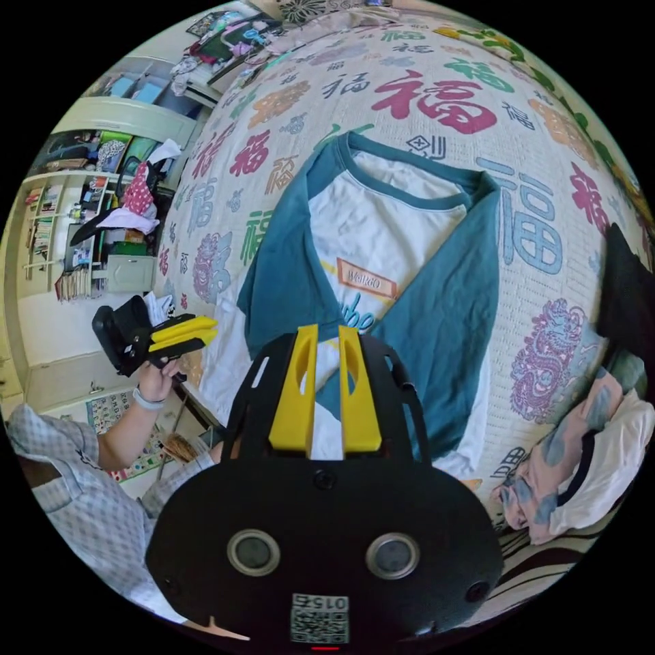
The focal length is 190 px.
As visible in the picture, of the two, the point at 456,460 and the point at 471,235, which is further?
the point at 456,460

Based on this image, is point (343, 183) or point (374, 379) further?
point (343, 183)

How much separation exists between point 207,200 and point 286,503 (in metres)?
0.529

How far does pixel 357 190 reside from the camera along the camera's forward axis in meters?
0.189

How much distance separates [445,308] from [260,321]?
240 mm

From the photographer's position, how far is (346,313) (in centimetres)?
21.7

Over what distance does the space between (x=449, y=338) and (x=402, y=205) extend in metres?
0.149

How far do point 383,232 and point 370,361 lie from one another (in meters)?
0.160

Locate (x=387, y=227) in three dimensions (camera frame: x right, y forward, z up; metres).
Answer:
(0.063, 0.184, 0.114)

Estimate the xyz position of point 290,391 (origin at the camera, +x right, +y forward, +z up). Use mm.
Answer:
(-16, 77, -24)

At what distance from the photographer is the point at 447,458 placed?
0.601ft

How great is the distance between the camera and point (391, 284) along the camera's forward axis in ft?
0.633

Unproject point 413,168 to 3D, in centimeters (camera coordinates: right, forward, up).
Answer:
(9.5, 15.7, 18.5)

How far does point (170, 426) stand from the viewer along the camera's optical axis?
107.5 cm

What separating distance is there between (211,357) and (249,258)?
23.2 cm

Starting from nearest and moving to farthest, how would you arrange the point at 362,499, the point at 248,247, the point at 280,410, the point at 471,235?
1. the point at 362,499
2. the point at 280,410
3. the point at 471,235
4. the point at 248,247

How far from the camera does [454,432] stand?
6.89 inches

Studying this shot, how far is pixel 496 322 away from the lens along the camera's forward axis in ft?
0.490

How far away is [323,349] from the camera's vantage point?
0.238 meters

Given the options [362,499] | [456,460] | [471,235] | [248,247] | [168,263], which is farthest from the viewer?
[168,263]

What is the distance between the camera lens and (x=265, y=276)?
251mm

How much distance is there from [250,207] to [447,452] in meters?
0.461

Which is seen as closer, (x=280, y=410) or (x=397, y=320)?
(x=280, y=410)
